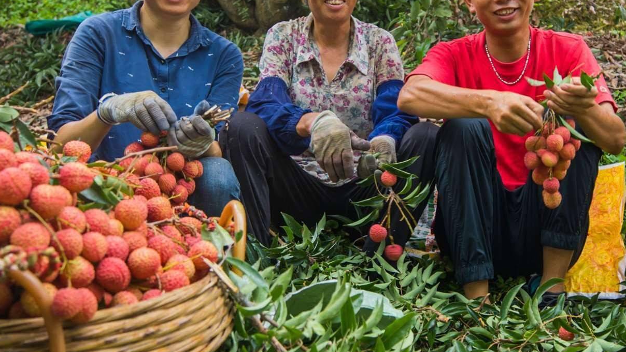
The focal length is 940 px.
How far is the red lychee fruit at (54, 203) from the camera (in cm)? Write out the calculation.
Opposite edges: (29, 202), (73, 202)
True size ≈ 6.3 cm
Apparent size = 73 - 29 = 44 px
Distance = focal length × true size / apparent size = 940 × 6.3 / 44 = 134.6 cm
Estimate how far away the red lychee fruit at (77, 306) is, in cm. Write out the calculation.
Opposite edges: (50, 305), (98, 305)
True size ≈ 6.1 cm
Apparent size = 98 - 50 = 48 px
Distance = focal length × true size / apparent size = 940 × 6.1 / 48 = 119.5 cm
